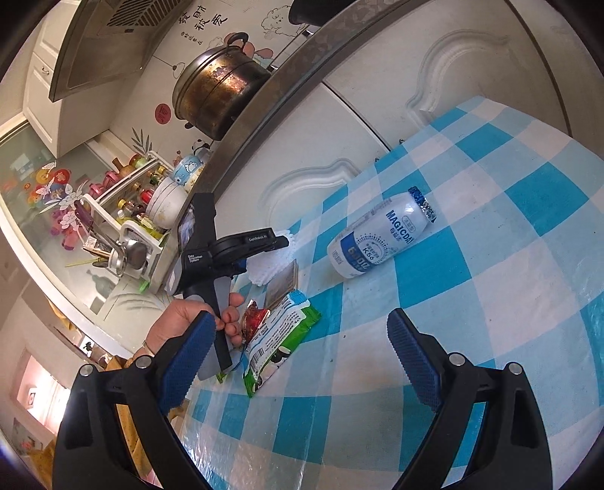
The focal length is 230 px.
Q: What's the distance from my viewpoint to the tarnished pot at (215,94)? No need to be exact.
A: 44 cm
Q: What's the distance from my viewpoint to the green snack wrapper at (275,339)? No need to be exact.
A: 23 cm
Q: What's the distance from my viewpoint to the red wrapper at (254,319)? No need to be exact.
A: 28 cm
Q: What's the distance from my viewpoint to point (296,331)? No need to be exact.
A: 21 cm
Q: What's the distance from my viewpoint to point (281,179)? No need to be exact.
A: 40 cm
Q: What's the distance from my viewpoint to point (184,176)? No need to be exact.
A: 61 cm
